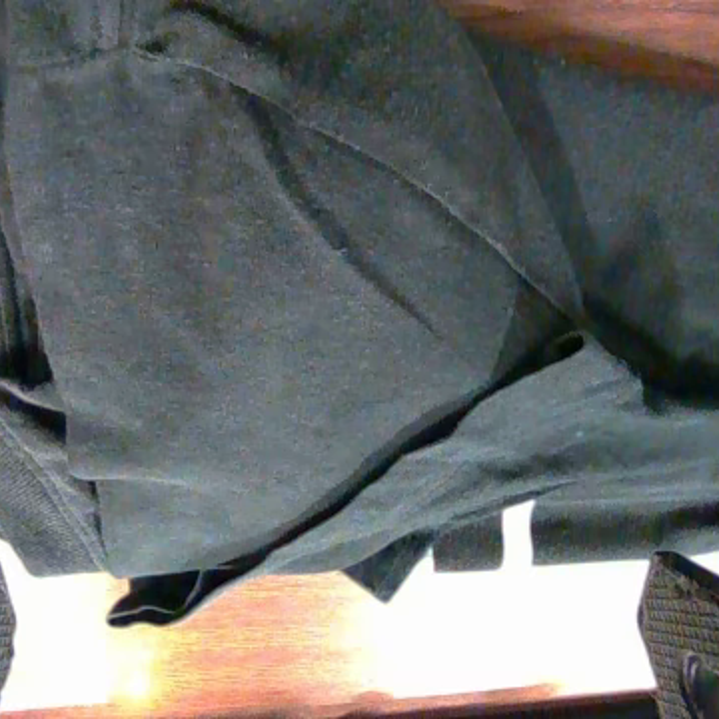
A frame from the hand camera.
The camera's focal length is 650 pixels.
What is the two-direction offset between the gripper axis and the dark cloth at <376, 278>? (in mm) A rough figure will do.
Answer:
Right by 11 millimeters, up by 23 millimeters.
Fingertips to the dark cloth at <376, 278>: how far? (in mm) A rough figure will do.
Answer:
77 millimeters.
